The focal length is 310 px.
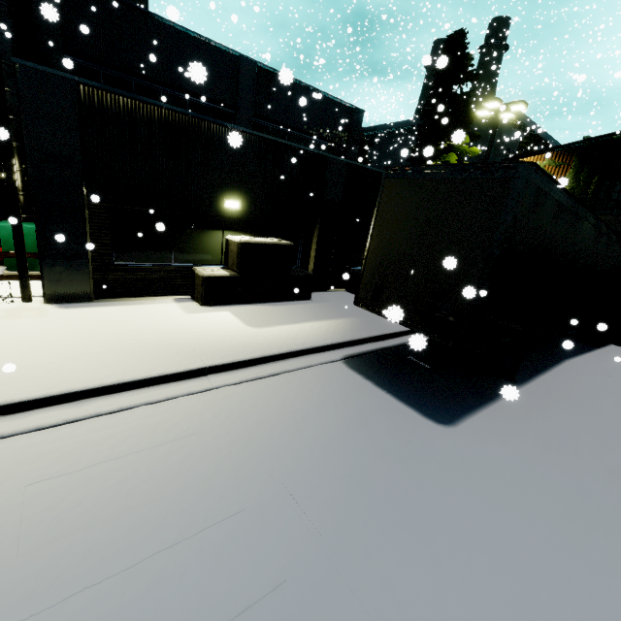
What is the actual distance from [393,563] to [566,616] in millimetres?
1551

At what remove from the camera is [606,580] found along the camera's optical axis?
3201 mm

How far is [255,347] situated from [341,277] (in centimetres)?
749

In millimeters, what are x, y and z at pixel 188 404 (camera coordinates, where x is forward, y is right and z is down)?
(5004, -1962, 1509)

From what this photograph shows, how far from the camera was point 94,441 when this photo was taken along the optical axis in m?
4.00

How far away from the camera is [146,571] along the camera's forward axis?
2.71 metres

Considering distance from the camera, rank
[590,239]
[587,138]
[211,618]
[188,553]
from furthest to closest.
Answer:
[587,138]
[590,239]
[188,553]
[211,618]

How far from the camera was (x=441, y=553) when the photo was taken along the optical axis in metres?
3.22

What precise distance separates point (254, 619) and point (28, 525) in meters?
2.31

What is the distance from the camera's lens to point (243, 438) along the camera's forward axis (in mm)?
4430

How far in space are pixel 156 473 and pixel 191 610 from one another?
1539 millimetres

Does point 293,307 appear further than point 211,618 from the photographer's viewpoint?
Yes

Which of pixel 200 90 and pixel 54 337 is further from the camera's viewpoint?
pixel 200 90

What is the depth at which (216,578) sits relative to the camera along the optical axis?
2738 millimetres

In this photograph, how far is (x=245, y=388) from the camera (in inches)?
222

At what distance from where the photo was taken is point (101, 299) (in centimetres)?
833

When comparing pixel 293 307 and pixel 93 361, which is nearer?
pixel 93 361

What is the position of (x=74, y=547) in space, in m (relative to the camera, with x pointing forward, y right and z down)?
(2.82, -2.14, 2.15)

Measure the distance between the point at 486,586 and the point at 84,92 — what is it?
35.4ft

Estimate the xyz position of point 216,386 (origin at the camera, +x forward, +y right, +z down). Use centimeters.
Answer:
(551, -166, 135)

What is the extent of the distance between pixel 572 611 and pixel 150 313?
28.0 ft

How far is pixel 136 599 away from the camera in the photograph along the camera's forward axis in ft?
8.29

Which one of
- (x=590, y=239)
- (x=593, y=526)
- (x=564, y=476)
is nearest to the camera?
(x=593, y=526)
